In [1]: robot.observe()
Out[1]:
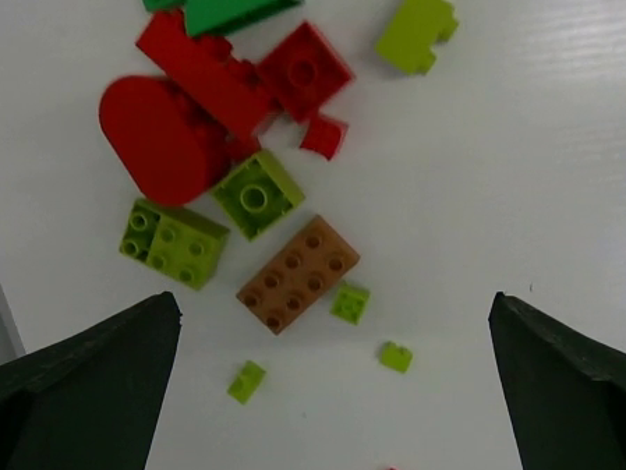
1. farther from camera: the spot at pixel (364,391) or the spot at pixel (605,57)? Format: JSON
{"answer": "spot at pixel (364,391)"}
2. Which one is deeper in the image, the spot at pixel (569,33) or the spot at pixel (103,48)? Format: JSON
{"answer": "spot at pixel (103,48)"}
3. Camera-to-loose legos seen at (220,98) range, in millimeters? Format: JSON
{"answer_mm": 242}
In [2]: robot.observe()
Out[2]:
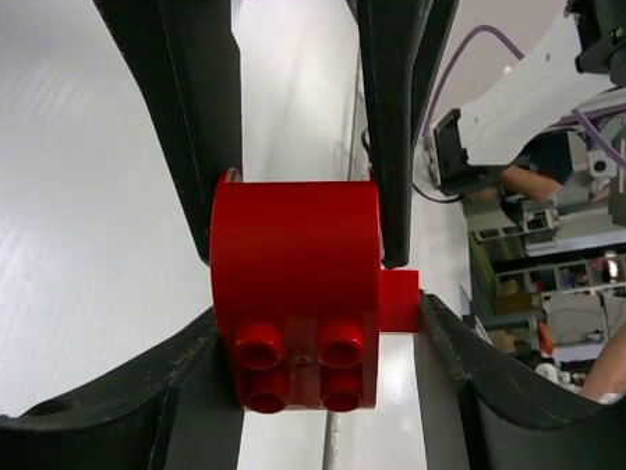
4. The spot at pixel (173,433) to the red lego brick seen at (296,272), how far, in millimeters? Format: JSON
{"answer_mm": 35}
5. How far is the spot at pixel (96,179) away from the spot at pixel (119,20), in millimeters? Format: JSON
{"answer_mm": 201}
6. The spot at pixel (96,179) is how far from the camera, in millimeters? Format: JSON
{"answer_mm": 286}
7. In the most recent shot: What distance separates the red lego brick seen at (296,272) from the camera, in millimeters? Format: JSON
{"answer_mm": 104}
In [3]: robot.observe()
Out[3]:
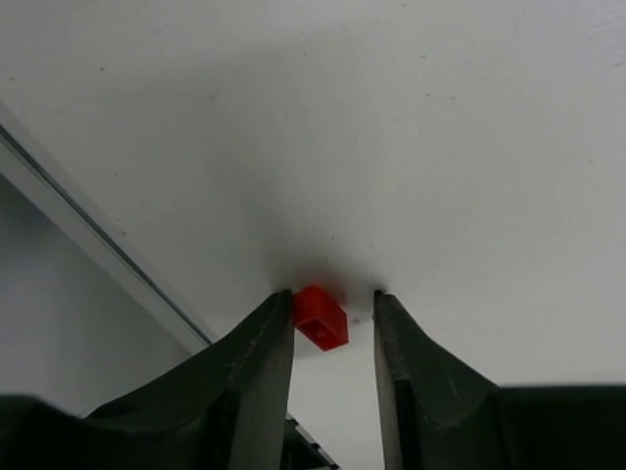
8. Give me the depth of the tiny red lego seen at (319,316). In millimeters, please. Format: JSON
{"answer_mm": 141}
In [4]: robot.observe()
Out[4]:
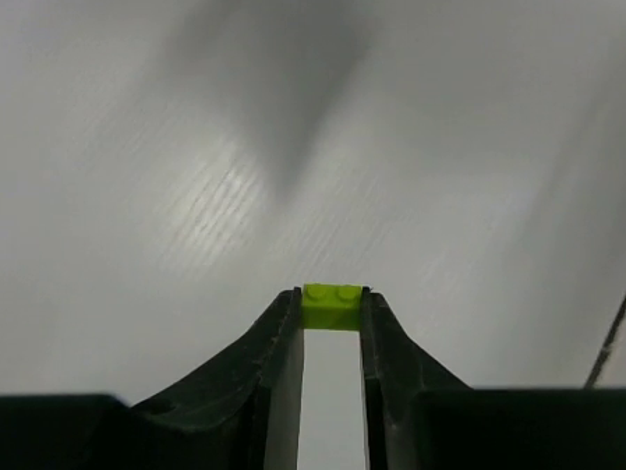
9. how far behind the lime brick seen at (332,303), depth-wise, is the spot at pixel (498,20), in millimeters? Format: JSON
{"answer_mm": 264}
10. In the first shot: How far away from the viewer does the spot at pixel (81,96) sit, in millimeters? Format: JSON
{"answer_mm": 292}
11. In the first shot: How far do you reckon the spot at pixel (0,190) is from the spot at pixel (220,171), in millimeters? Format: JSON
{"answer_mm": 143}
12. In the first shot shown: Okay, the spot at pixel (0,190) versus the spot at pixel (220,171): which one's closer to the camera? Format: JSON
{"answer": "spot at pixel (220,171)"}
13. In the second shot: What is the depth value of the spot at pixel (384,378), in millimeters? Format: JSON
{"answer_mm": 585}
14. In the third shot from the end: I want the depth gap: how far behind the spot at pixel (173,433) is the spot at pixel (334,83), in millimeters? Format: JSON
{"answer_mm": 547}
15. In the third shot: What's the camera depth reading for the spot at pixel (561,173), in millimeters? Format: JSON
{"answer_mm": 116}
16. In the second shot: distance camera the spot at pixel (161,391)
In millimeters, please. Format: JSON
{"answer_mm": 84}
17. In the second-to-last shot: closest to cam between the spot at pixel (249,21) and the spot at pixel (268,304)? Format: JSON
{"answer": "spot at pixel (249,21)"}
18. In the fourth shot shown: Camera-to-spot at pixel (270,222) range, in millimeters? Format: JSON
{"answer_mm": 345}
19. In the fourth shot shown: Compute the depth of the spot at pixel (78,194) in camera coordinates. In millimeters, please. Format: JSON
{"answer_mm": 322}
